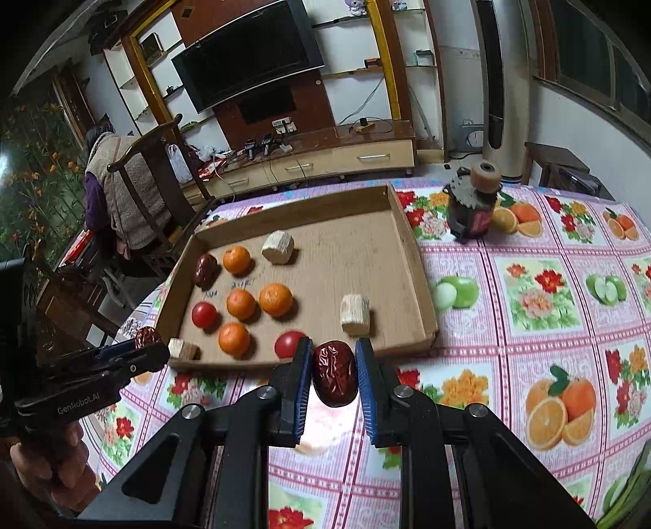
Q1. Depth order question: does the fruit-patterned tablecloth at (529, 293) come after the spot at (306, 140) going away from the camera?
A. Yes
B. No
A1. B.

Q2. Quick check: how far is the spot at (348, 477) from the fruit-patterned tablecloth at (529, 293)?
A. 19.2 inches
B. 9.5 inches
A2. B.

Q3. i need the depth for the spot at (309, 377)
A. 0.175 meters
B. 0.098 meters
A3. B.

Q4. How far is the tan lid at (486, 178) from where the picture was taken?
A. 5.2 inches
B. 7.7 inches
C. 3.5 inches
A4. B.

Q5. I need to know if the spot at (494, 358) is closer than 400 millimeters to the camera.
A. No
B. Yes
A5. B.

